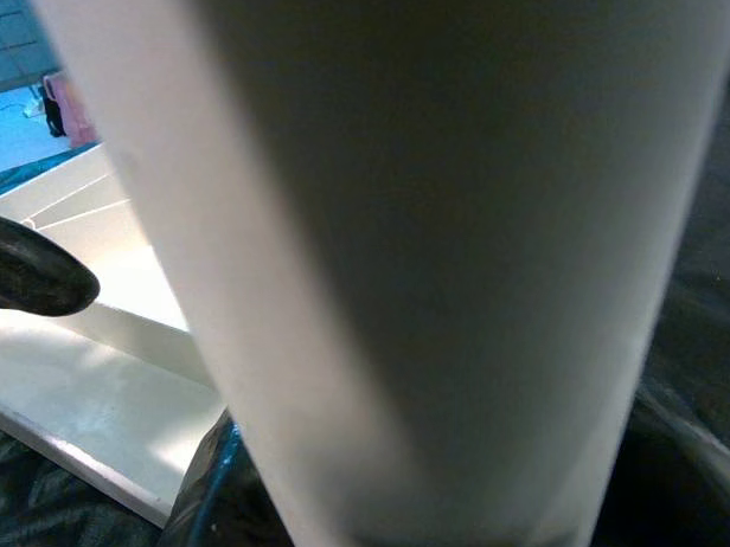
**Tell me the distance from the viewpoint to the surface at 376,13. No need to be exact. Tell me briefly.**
The surface at 376,13 appears at a camera distance of 3cm.

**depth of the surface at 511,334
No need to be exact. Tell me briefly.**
The surface at 511,334 sits 4cm from the camera.

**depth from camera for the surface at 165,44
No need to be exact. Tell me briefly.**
Looking through the camera, the surface at 165,44 is about 4cm away.

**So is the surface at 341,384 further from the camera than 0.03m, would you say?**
yes

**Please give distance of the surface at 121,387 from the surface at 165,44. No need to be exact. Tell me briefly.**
Between the surface at 121,387 and the surface at 165,44, the distance is 21cm.

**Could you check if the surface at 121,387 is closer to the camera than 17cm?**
no

